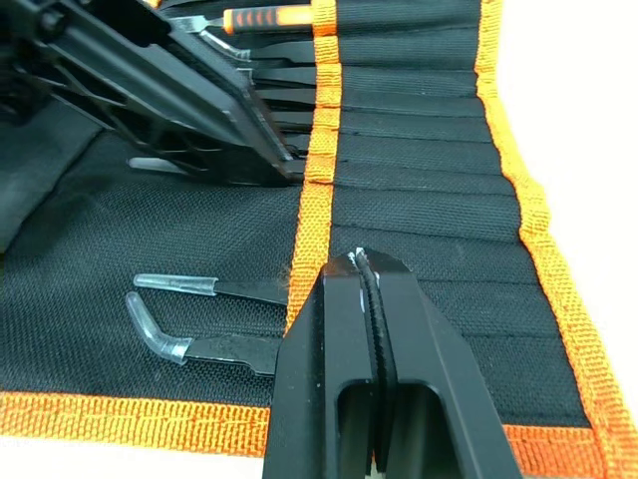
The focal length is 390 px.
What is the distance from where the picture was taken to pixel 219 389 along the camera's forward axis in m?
0.09

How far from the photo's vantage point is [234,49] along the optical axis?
176mm

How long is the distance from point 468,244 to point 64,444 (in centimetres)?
11.2

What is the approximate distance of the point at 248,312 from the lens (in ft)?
0.34

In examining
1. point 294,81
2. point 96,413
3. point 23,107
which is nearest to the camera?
point 96,413

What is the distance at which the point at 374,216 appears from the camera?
120 mm

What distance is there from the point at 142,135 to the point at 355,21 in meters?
0.11

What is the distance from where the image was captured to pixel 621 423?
0.08 m

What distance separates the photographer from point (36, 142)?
0.437 feet

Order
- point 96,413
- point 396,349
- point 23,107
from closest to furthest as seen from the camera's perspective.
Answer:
point 396,349 → point 96,413 → point 23,107

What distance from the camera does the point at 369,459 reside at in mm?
60

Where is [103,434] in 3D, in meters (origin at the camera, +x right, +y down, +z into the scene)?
(-0.048, 0.044, 0.086)

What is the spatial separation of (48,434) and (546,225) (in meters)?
0.14

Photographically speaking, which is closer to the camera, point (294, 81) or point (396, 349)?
point (396, 349)

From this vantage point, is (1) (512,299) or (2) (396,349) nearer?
(2) (396,349)

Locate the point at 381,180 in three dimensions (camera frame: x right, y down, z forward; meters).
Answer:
(0.020, -0.018, 0.130)

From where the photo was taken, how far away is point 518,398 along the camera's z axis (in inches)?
3.46

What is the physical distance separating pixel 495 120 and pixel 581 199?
46mm

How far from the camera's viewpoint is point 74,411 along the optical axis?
87 mm

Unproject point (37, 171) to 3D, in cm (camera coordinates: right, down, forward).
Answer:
(-9.3, -2.1, 12.8)

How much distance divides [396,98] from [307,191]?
0.06 metres

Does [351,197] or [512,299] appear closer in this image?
[512,299]

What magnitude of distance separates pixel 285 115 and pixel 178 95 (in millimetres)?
56
